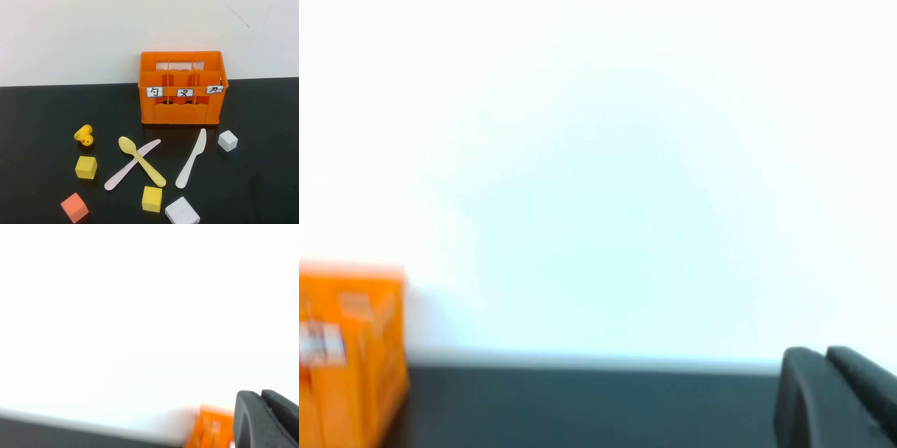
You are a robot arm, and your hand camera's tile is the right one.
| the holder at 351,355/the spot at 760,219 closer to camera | The holder at 351,355 |
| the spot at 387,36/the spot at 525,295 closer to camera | The spot at 387,36 |
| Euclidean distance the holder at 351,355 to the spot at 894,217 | 51 centimetres |
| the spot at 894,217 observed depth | 57 centimetres |
